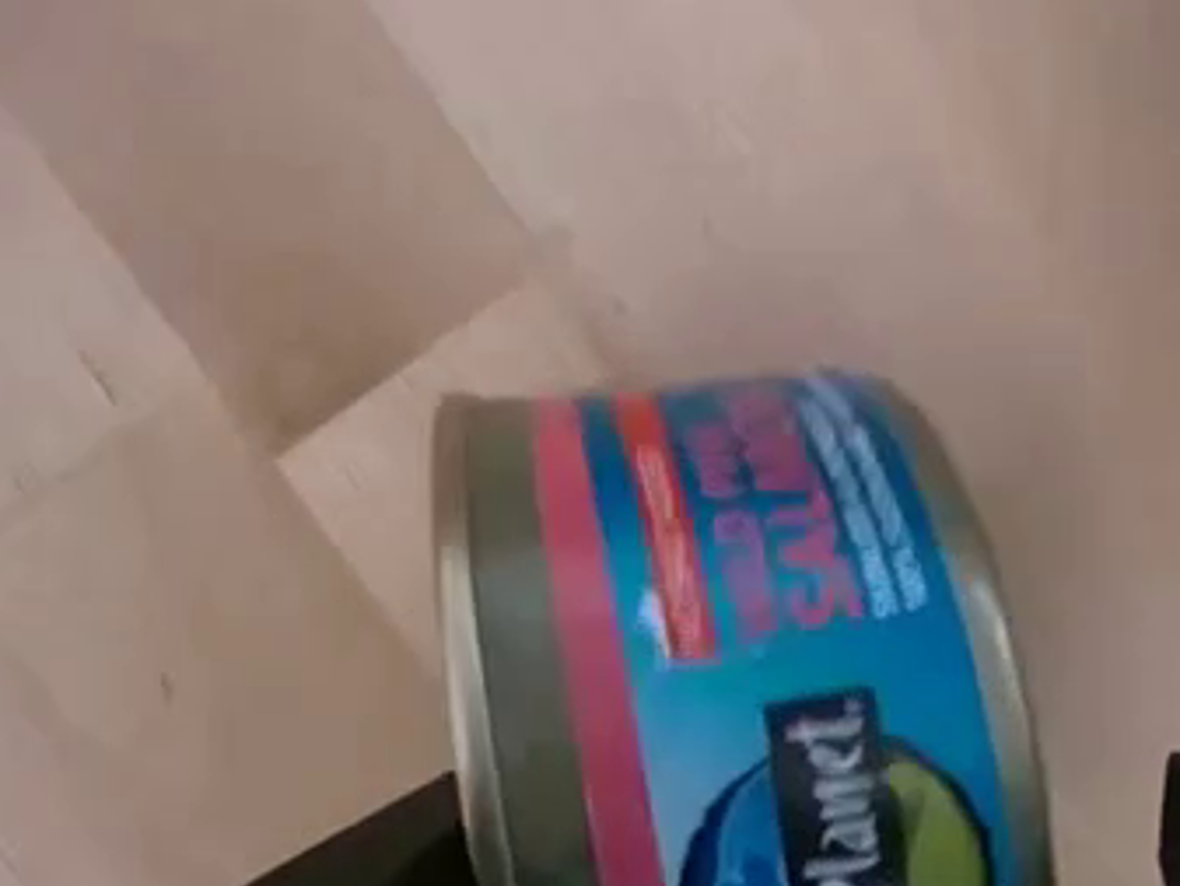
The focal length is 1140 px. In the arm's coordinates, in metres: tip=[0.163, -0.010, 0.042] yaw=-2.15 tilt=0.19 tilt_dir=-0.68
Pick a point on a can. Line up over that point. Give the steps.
Can: at (740, 779)
Where the gripper would land: (853, 804)
Offset right in the image ≈ -0.012 m
Offset up in the image ≈ 0.010 m
Image right, in the arm's axes = (cos(yaw), sin(yaw)) = (cos(-2.15), sin(-2.15)) = (-0.547, -0.837)
Image up, in the arm's axes = (-sin(yaw), cos(yaw)) = (0.837, -0.547)
Move = offset right * image right + offset up * image up = -0.012 * (-0.547, -0.837) + 0.010 * (0.837, -0.547) = (0.015, 0.005) m
Goal = tip + move = (0.163, -0.010) + (0.015, 0.005) = (0.178, -0.005) m
Length of the move = sqrt(0.015^2 + 0.005^2) = 0.016 m
Lined up already (within 0.02 m)? 0.016 < 0.02, so yes
